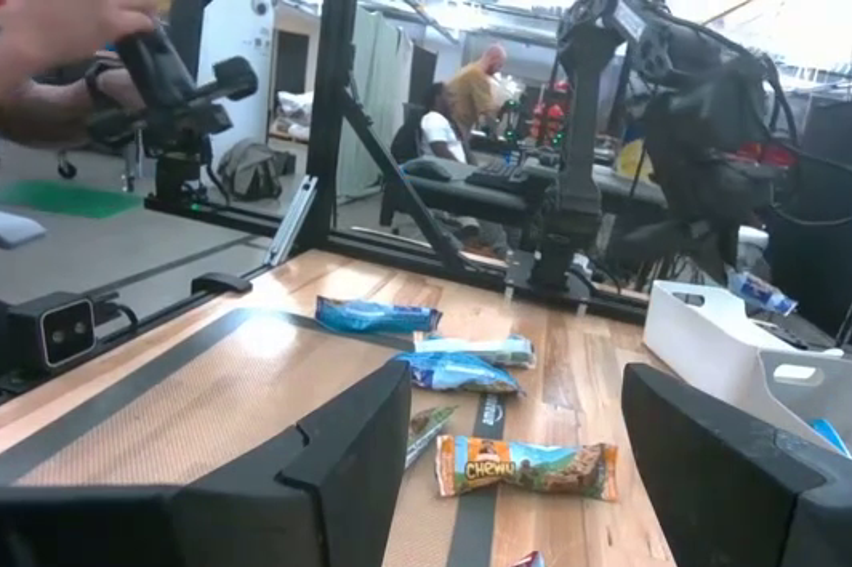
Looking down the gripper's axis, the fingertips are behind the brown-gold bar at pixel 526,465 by 19.7 cm.
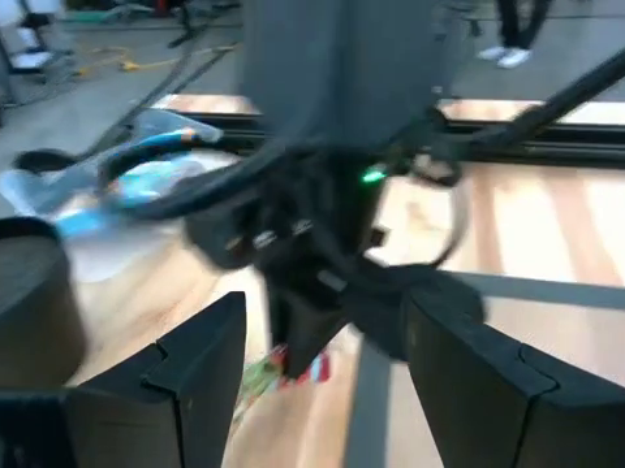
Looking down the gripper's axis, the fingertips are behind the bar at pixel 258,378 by 12.0 cm.
